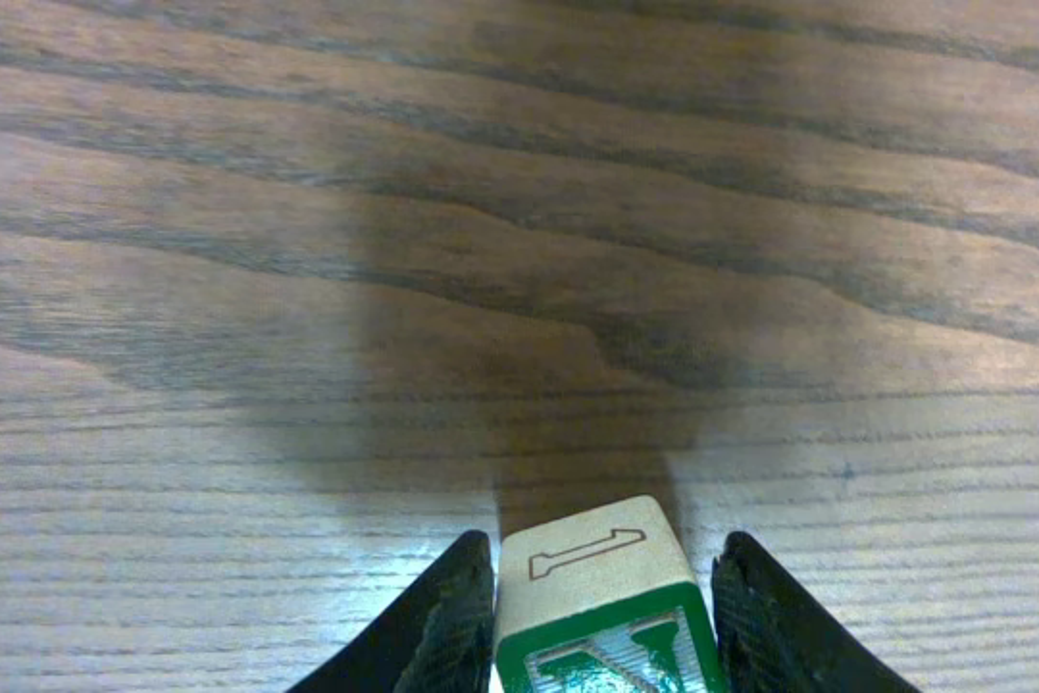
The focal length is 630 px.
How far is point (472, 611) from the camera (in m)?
0.08
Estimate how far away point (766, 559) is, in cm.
8.1
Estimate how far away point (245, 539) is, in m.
0.11
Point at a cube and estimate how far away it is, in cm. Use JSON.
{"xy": [605, 632], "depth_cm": 8.5}
